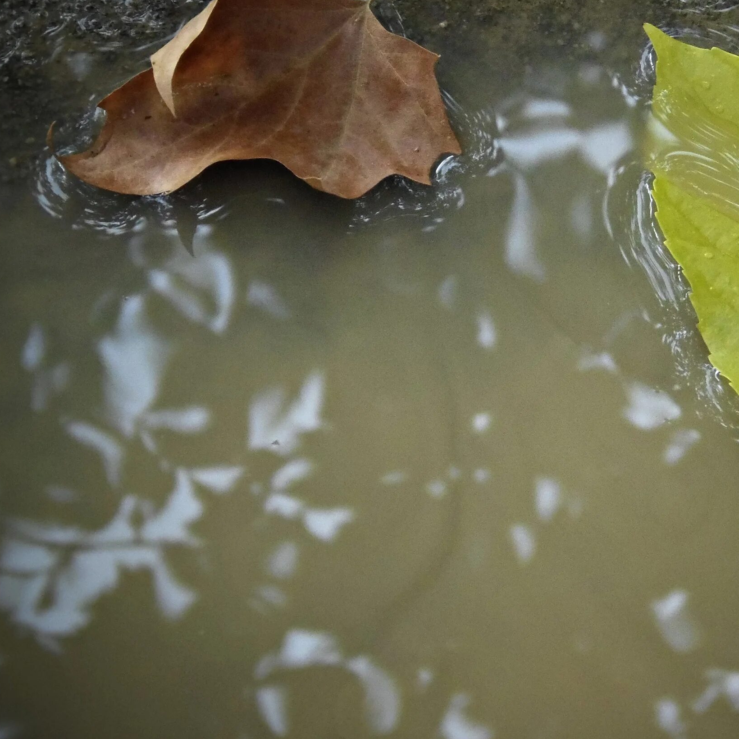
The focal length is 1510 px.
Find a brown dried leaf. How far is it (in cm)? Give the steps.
Location: (276, 88)
Opposite edges: (60, 159), (433, 67)
Size in pixels = √((433 - 60)² + (159 - 67)²) = 384 px
True size ≈ 5.7 cm
Distance = focal length · true size / size in pixels = 1510 · 5.7 / 384 = 22.4 cm
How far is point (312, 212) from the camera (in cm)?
22.9
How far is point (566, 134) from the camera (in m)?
0.231
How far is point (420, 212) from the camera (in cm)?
22.8
